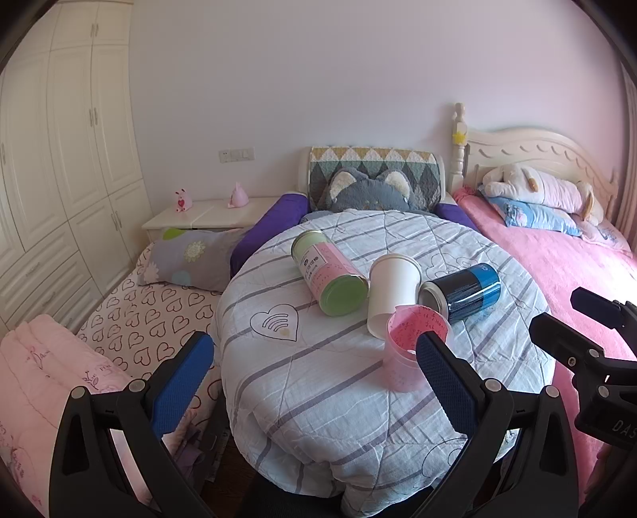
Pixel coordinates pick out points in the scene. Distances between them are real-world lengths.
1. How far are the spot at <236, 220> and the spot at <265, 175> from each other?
roughly 38.4 cm
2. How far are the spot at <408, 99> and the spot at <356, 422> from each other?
roughly 138.3 cm
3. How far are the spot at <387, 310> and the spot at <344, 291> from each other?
roughly 6.3 cm
